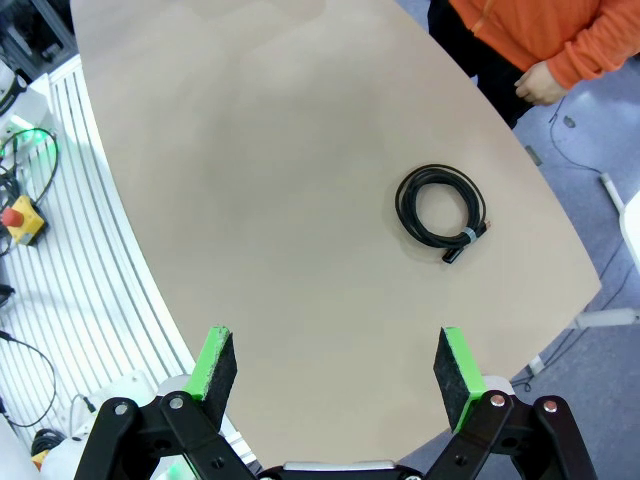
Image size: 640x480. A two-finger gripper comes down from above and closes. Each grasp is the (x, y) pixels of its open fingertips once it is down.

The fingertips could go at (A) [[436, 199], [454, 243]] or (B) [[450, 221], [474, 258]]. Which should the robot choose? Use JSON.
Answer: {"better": "B", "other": "too_narrow"}

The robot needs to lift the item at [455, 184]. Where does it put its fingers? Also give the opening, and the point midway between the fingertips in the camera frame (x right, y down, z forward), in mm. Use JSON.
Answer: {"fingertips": [[418, 256], [446, 227]], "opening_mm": 61, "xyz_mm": [153, -9, 484]}

